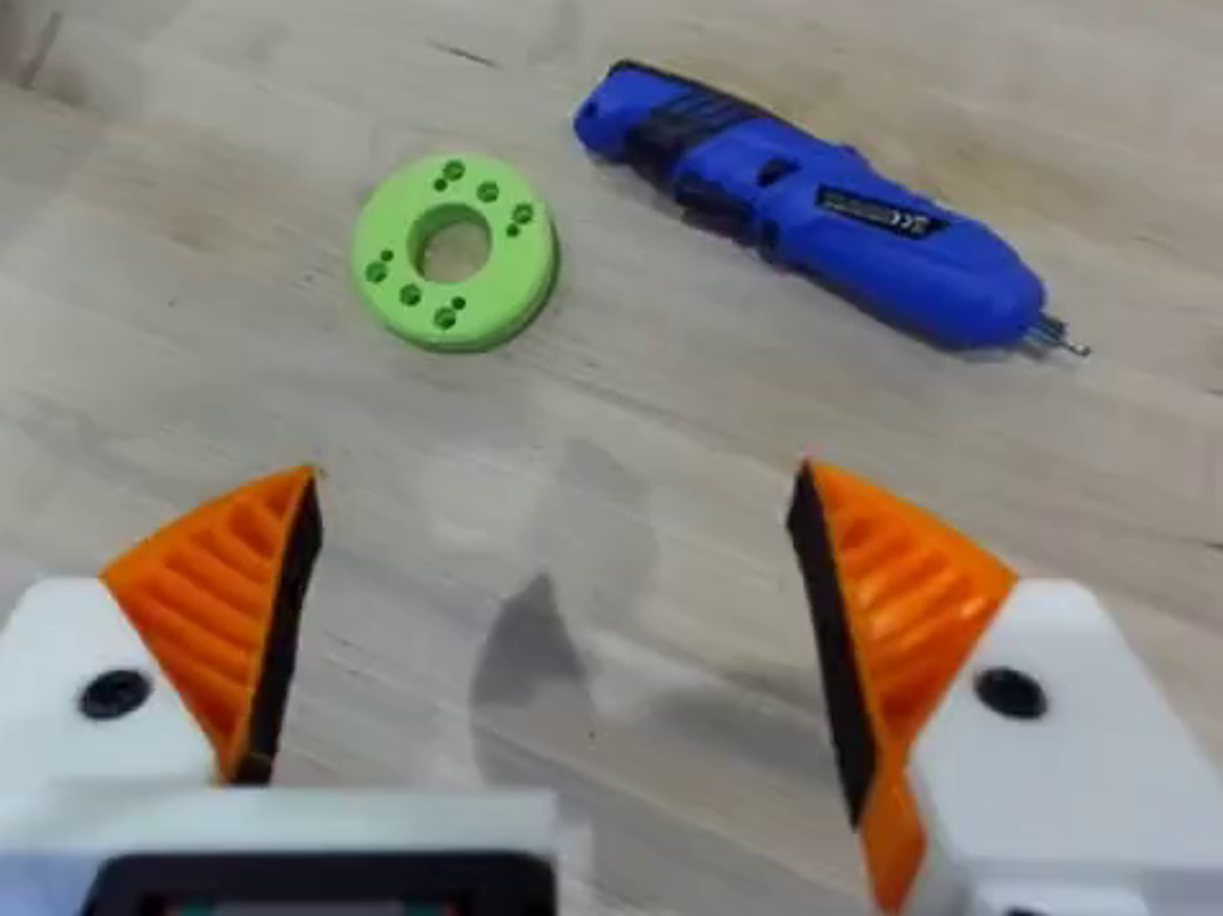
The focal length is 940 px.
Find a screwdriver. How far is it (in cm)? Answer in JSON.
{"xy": [809, 203], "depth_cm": 37.2}
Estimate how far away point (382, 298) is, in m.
0.41
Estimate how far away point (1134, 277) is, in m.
0.39
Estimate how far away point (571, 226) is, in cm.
42.7
